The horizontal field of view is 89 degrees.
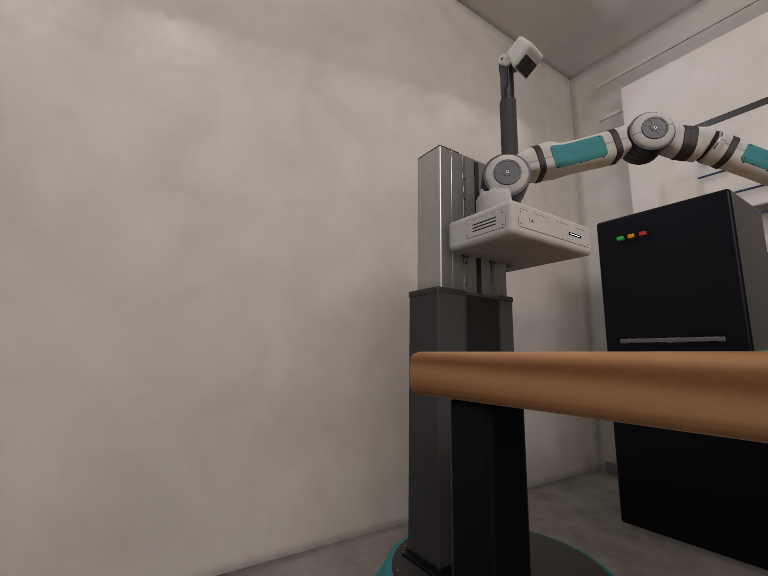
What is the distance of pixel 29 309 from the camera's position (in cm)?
114.7

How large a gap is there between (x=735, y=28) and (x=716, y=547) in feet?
9.170

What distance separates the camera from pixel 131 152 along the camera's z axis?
4.433 feet

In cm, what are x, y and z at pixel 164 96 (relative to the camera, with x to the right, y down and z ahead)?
(-81.1, -70.7, 143.6)

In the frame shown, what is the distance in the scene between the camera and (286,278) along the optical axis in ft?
5.266

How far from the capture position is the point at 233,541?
1365mm

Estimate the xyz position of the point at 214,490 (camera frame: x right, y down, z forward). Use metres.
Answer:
(-0.590, 0.705, 1.354)

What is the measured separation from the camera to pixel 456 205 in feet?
3.483

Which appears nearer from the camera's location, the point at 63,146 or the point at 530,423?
the point at 63,146

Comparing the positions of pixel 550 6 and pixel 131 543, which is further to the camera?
pixel 550 6

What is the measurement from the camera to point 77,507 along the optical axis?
1148mm

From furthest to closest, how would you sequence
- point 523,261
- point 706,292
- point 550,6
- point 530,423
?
point 550,6 → point 530,423 → point 706,292 → point 523,261

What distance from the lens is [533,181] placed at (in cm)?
103.3

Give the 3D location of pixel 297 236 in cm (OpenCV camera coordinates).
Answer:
(-36.9, -22.0, 165.8)

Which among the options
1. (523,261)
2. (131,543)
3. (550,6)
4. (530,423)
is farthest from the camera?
(550,6)

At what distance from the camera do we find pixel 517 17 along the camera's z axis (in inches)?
103.00

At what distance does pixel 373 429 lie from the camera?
1738mm

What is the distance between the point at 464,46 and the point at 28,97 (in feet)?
7.432

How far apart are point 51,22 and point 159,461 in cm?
148.1

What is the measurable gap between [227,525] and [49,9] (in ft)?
6.008

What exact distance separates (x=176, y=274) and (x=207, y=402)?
0.467 m

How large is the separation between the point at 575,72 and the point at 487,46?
975 mm

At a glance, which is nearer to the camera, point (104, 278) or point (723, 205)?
point (104, 278)
